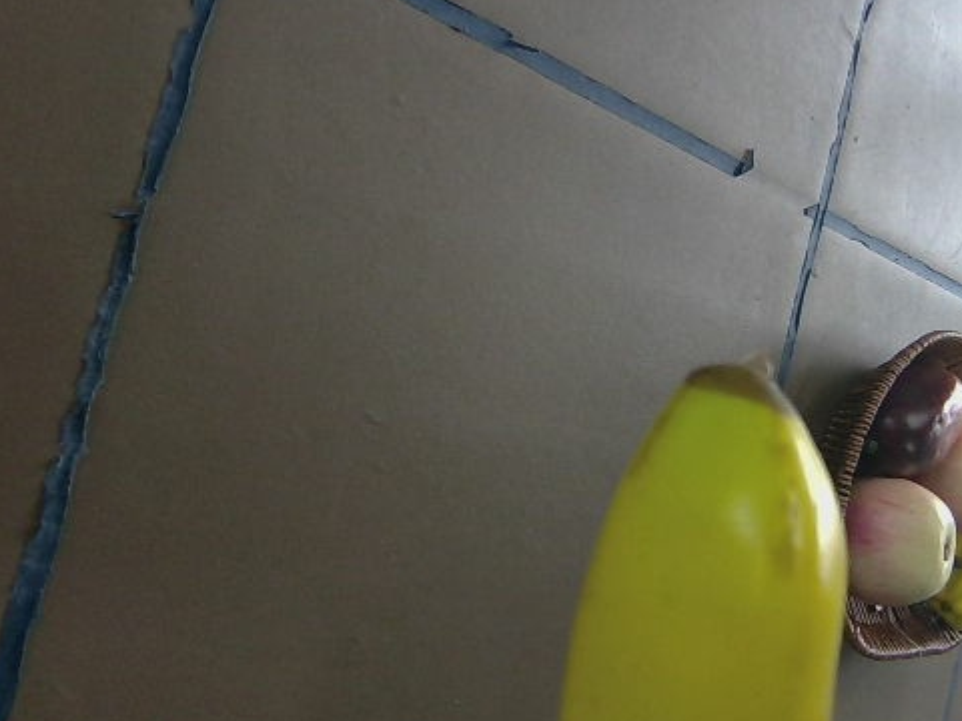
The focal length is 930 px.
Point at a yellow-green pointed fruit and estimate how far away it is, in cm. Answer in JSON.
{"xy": [706, 637], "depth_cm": 11.2}
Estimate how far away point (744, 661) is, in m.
0.112
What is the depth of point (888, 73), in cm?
62.4
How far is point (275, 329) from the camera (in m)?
0.334
